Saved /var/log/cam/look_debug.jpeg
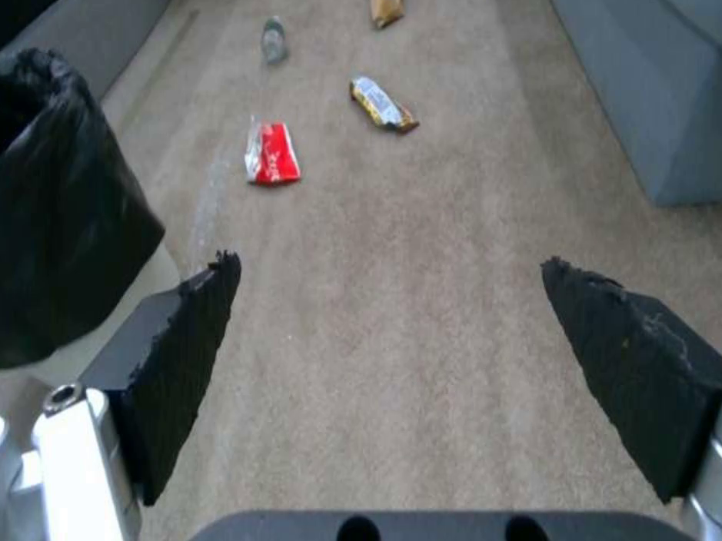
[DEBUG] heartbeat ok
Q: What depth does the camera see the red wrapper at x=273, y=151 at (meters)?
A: 0.74
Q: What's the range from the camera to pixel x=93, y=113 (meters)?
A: 0.42
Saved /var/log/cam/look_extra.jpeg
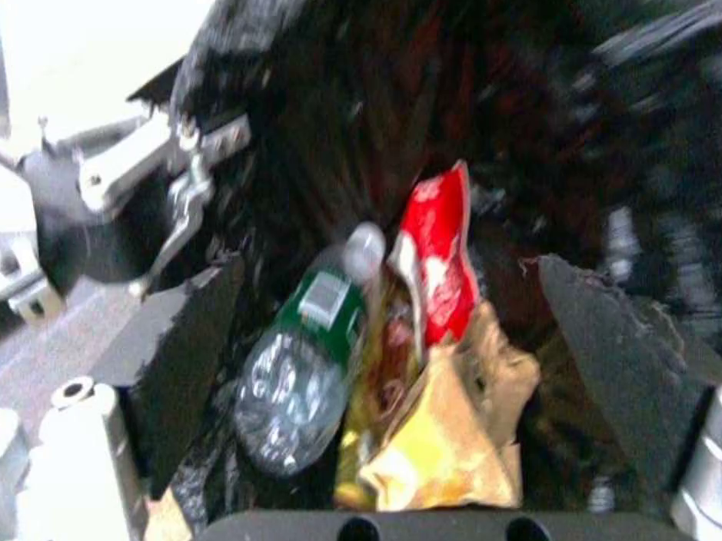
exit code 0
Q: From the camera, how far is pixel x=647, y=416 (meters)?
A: 0.08
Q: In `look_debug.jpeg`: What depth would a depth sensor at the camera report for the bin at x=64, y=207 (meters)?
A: 0.39
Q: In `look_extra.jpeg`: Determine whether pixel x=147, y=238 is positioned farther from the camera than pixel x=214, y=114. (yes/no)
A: No
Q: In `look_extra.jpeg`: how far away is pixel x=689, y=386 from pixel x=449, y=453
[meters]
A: 0.17
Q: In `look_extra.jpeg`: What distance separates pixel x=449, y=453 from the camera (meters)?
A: 0.22
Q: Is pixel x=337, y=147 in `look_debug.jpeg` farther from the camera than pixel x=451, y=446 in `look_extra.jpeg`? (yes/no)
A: Yes
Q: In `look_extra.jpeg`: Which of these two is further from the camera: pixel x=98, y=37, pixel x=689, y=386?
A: pixel x=98, y=37
